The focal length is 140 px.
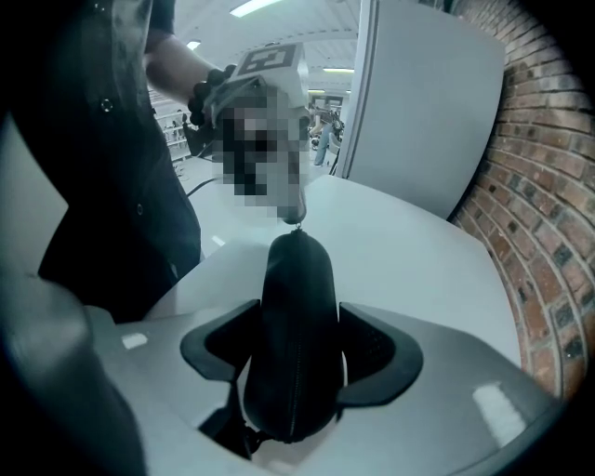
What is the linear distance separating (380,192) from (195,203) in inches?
79.37

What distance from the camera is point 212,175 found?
6.789ft

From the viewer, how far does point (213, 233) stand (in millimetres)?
1232

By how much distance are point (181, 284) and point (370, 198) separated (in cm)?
42.5

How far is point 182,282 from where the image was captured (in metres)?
0.142

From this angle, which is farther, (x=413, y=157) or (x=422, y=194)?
(x=422, y=194)

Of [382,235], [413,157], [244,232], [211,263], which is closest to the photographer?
[211,263]

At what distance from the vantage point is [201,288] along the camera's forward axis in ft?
0.471

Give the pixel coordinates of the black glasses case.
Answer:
[295, 308]

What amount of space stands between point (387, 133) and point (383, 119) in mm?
54

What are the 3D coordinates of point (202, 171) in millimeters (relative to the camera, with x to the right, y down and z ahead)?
(-1854, -1169, 2186)

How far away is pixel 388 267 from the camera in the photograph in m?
0.187

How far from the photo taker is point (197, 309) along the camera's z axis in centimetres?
12.6

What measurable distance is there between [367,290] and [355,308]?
0.083m

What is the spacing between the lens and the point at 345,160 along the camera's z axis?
21.29 inches

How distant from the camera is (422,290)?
15.7 cm

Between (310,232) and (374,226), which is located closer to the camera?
(310,232)

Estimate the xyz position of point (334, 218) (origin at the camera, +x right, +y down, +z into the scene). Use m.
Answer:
(0.064, -0.029, 0.264)
